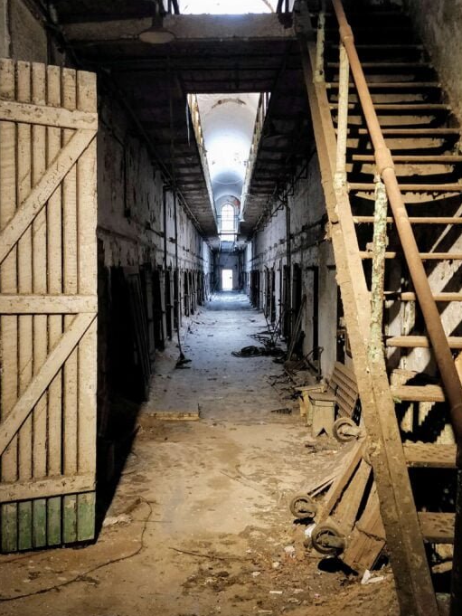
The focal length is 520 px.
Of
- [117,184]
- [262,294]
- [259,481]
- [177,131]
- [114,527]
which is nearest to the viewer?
[114,527]

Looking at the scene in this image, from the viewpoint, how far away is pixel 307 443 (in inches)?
280

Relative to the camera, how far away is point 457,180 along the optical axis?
5073 mm

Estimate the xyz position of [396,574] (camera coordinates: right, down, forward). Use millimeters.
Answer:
(756, 1222, 2365)

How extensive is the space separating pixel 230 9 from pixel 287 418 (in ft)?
42.5

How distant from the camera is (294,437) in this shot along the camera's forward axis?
24.4 feet

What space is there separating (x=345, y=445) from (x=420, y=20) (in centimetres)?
536

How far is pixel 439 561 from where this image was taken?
3869mm

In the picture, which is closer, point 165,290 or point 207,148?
point 165,290

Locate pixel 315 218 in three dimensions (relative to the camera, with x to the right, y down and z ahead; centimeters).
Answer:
(162, -171, 1019)

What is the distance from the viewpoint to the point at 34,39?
5.62 meters

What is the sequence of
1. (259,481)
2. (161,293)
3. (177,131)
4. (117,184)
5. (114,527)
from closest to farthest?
(114,527), (259,481), (117,184), (177,131), (161,293)

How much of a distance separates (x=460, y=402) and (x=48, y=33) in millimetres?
6096

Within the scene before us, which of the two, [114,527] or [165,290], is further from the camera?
[165,290]

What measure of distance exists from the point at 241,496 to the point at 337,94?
14.9 feet

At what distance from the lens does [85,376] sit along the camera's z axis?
13.9 feet

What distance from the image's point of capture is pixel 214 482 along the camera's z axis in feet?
18.9

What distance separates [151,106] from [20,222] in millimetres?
6040

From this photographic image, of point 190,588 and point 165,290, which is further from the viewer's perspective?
point 165,290

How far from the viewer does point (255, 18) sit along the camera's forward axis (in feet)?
21.2

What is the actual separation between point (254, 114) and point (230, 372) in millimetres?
12481

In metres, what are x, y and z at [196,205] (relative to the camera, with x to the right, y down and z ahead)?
(-1.45, -4.23, 21.93)

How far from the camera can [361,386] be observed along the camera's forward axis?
3018 mm
